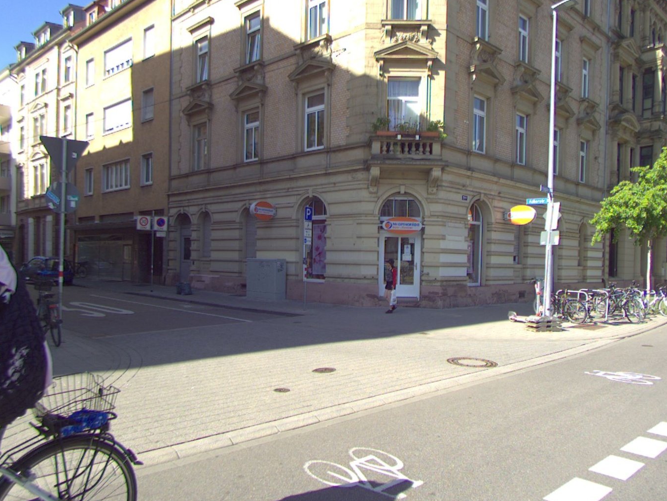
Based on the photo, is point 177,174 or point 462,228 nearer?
point 462,228

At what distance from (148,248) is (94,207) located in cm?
576

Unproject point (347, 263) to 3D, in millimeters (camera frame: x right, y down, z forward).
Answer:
(477, 438, 16669)

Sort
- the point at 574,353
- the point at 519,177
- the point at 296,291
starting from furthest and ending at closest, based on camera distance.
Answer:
the point at 519,177
the point at 296,291
the point at 574,353

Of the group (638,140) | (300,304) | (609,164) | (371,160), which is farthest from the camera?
(638,140)

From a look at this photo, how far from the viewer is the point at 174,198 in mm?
23439

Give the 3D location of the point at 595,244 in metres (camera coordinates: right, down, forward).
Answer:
(12.71, -0.28, 24.20)

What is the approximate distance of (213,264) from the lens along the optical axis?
21431 millimetres

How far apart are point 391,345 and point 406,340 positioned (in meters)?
0.71

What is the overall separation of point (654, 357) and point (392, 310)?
7.10 m

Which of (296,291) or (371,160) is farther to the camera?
(296,291)

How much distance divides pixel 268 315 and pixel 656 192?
15408 mm

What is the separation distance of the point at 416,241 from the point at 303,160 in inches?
200

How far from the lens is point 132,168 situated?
26135 millimetres

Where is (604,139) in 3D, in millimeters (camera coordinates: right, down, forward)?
(13492, -5285, 24955)

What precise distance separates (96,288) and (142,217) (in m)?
5.03

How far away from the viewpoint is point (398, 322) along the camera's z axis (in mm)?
12573

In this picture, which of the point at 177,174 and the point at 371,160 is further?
the point at 177,174

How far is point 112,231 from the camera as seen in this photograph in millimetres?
27429

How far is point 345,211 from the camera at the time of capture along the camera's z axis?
16721 millimetres

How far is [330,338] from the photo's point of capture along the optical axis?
32.5 ft

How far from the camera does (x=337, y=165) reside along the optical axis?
16838 millimetres

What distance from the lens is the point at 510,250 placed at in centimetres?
1902
